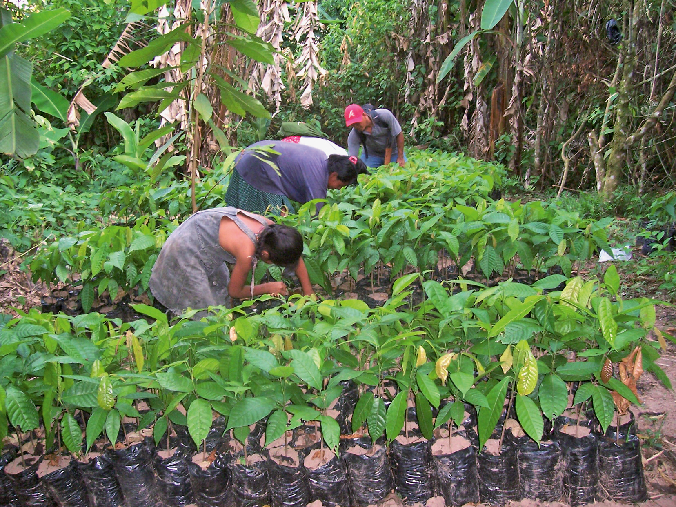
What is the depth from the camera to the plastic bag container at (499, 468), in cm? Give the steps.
Opposite edges: (495, 439), (501, 505)
Physical size across the line of sight ≈ 18.0 cm
Size in the image = √((501 - 495)² + (505 - 439)²) = 66 px
Focal length ≈ 660 px
Depth = focal length · physical size / size in the image = 660 · 18.0 / 66 = 180.0 cm
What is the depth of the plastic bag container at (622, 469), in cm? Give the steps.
Opposite edges: (611, 427), (621, 501)
Physical size across the line of sight ≈ 20.4 cm
Size in the image = √((621 - 611)² + (501 - 427)²) = 75 px
Depth = focal length · physical size / size in the image = 660 · 20.4 / 75 = 179.5 cm
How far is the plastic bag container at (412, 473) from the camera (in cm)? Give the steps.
Opposite edges: (411, 435), (415, 502)
Physical size across the line of sight ≈ 17.3 cm
Size in the image = √((415 - 411)² + (502 - 435)²) = 67 px
Depth = focal length · physical size / size in the image = 660 · 17.3 / 67 = 170.4 cm
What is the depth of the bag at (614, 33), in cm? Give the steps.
Opposite edges: (609, 19), (617, 43)
Physical size across the line of sight ≈ 25.1 cm
Size in the image = √((617 - 609)² + (43 - 19)²) = 25 px
Depth = focal length · physical size / size in the image = 660 · 25.1 / 25 = 662.6 cm
